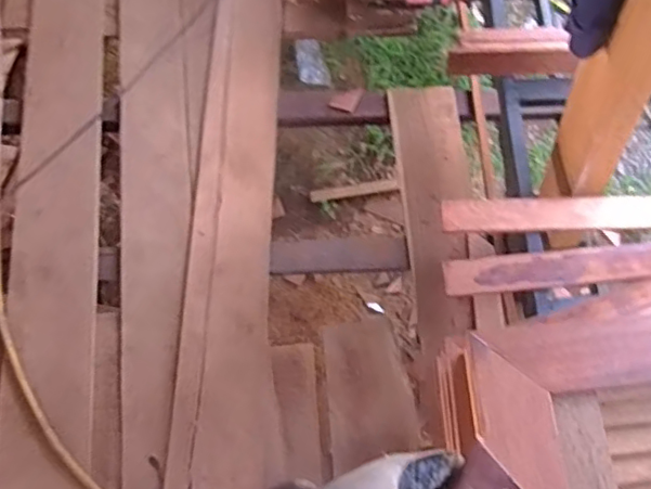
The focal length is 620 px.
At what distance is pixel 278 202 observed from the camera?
8.349 ft

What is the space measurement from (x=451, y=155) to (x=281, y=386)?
0.74 metres

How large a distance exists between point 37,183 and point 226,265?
551mm

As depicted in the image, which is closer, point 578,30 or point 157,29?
point 578,30

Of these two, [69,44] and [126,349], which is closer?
[126,349]

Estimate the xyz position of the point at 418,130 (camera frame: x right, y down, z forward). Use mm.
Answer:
(256, -306, 1681)

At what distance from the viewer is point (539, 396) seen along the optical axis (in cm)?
51.8

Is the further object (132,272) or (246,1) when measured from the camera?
(246,1)

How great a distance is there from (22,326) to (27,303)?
0.06m

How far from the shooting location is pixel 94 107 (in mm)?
1775

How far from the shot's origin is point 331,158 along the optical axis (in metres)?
2.55

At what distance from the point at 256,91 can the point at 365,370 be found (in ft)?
2.74

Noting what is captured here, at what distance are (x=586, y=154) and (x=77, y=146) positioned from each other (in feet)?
4.22

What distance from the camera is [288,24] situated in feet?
6.24

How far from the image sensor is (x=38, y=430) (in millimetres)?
1428

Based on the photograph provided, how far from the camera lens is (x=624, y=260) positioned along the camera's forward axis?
3.335 feet

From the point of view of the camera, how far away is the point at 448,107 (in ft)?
5.56

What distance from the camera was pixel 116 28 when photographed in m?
1.91

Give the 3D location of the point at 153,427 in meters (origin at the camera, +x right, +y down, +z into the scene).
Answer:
(-0.363, 0.396, 1.401)

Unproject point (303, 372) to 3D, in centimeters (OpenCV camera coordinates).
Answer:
(-4.4, 29.1, 142.8)

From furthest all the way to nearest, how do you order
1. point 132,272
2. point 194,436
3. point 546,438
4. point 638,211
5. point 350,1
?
point 350,1
point 132,272
point 194,436
point 638,211
point 546,438

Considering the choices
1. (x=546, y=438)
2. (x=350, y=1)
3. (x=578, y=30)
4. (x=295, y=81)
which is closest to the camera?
(x=546, y=438)

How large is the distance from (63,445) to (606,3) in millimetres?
1345
